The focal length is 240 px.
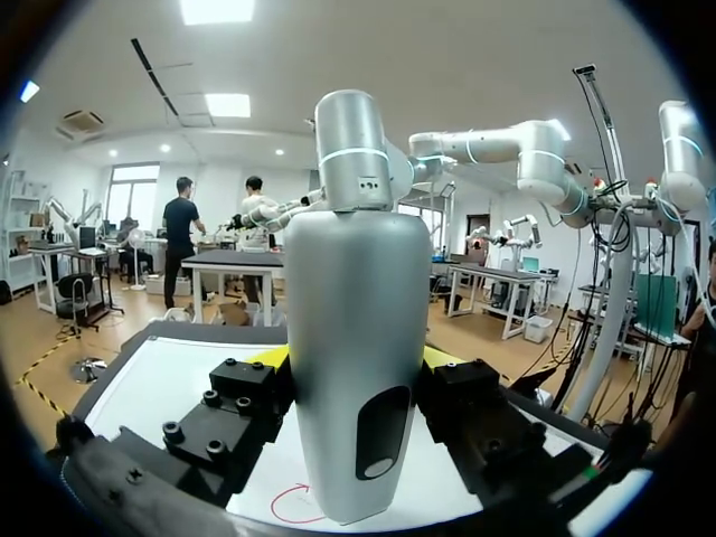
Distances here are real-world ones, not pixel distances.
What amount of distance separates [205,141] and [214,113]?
104.4 cm

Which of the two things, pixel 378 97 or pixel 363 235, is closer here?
pixel 363 235

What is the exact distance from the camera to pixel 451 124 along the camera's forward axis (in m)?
2.623

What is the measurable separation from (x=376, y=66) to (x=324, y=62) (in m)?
0.492

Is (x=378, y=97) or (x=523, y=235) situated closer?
(x=378, y=97)

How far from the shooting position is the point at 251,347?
40.5 cm

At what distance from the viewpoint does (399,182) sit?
38.9cm

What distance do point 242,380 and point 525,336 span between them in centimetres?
318.1

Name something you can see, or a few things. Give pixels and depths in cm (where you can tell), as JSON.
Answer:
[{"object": "probe", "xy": [359, 368], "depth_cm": 7.4}, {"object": "red circle", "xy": [292, 503]}]

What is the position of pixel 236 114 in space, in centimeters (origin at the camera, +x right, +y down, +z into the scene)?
(-163.8, -199.3, 245.1)

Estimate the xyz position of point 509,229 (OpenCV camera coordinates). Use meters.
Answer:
(2.070, -0.427, 2.719)

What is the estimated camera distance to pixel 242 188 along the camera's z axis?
14.497ft

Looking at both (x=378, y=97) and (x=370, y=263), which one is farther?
(x=378, y=97)

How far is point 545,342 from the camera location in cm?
210.1

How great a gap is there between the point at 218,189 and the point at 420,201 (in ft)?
14.952

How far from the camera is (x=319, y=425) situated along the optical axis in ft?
0.258

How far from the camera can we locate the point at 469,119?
236.2cm

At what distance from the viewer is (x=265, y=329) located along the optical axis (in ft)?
1.678
